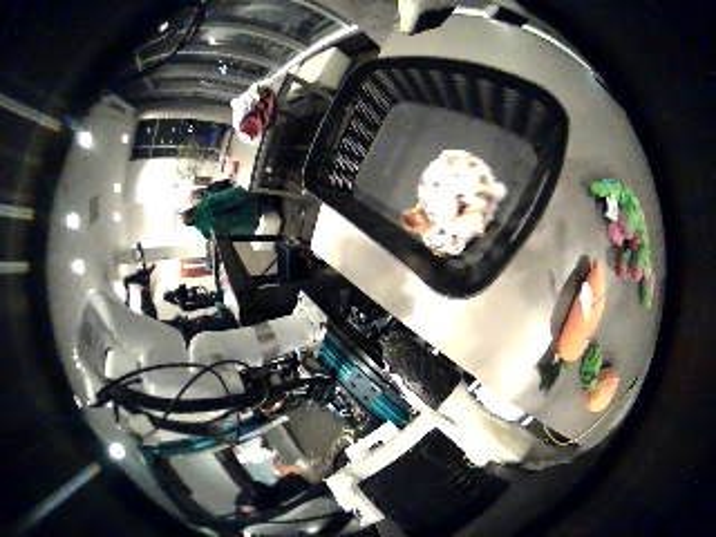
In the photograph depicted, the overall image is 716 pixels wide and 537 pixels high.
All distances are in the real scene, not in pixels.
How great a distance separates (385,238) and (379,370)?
11.43 inches

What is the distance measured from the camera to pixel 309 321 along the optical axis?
463mm

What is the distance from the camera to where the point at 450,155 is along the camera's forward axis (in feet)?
0.48

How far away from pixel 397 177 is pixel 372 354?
1.310ft

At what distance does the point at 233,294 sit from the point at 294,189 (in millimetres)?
1608

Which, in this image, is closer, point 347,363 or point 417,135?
point 417,135

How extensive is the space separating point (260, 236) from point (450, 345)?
138.6 centimetres

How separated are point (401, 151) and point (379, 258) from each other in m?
0.24

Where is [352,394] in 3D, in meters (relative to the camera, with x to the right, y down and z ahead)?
(-0.011, 0.371, 0.401)

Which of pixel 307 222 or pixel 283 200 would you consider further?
pixel 283 200

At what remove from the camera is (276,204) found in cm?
208.6

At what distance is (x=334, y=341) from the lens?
0.42m

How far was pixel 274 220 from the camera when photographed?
196.2 centimetres

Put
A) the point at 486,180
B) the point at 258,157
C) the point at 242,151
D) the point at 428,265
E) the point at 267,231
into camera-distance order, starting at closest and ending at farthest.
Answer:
the point at 486,180
the point at 428,265
the point at 258,157
the point at 242,151
the point at 267,231

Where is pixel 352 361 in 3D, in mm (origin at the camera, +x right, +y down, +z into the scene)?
(-9, 242, 382)

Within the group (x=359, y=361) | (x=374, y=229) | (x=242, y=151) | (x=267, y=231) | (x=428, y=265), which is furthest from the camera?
(x=267, y=231)

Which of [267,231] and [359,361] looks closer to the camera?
[359,361]

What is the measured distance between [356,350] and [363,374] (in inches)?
2.53

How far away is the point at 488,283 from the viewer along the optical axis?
13.5 centimetres

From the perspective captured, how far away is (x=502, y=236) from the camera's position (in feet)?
0.66

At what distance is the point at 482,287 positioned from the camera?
142 millimetres

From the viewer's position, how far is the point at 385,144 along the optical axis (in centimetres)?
33.1

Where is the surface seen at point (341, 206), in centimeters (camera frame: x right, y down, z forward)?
(-2.7, -10.4, 29.6)
